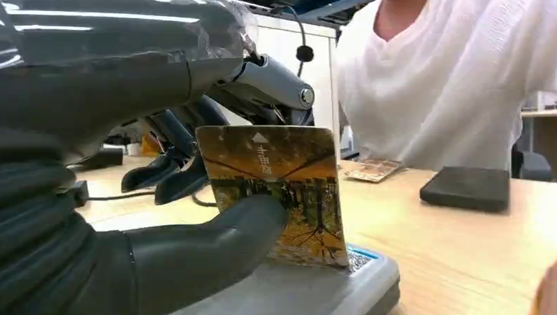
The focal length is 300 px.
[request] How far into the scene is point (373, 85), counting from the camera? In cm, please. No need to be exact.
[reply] about 63 cm
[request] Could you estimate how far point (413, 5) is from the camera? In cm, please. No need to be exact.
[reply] about 56 cm
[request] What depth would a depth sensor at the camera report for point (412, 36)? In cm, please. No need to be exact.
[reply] about 56 cm
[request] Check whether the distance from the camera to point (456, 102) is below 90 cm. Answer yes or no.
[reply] yes
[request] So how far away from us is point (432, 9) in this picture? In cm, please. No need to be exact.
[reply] about 53 cm
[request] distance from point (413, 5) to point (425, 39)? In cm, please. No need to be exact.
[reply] about 7 cm
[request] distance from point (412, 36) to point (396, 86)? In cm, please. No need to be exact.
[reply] about 9 cm
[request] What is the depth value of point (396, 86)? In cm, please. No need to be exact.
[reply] about 60 cm
